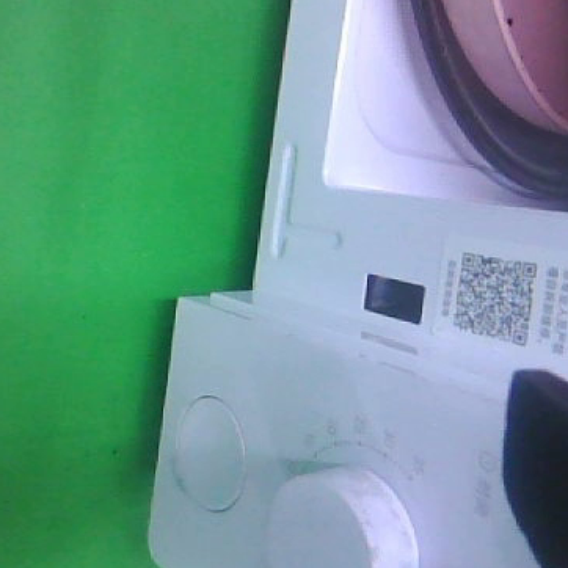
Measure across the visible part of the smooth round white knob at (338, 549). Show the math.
Real size ≈ 3.6 cm
Edge pixels: (271, 566), (412, 531)
Size in the image = √((412 − 271)² + (566 − 531)²) = 145 px
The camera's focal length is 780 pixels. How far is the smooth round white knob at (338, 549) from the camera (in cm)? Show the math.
Distance from the camera = focal length × real size ÷ size in the image = 780 × 3.6 ÷ 145 = 19.4 cm
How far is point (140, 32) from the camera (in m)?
0.26
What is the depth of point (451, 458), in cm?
18.0
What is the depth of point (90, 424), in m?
0.28
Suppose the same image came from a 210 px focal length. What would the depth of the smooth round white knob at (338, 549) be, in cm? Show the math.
Distance from the camera = focal length × real size ÷ size in the image = 210 × 3.6 ÷ 145 = 5.2 cm
